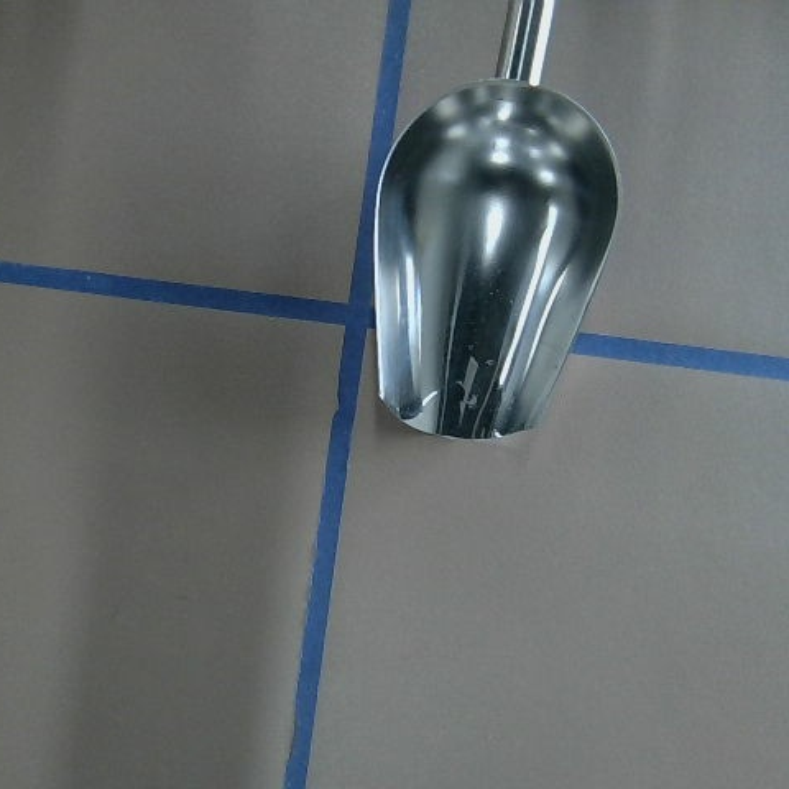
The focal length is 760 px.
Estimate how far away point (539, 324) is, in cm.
31.9
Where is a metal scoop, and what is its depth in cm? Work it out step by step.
Location: (495, 270)
Edges: (375, 211), (613, 226)
Apparent size = √((613 − 375)² + (226 − 211)²) = 238 px
True size ≈ 9.7 cm
Depth = focal length × true size ÷ apparent size = 760 × 9.7 ÷ 238 = 31.0 cm
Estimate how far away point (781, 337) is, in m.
0.34
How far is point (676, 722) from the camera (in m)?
0.34
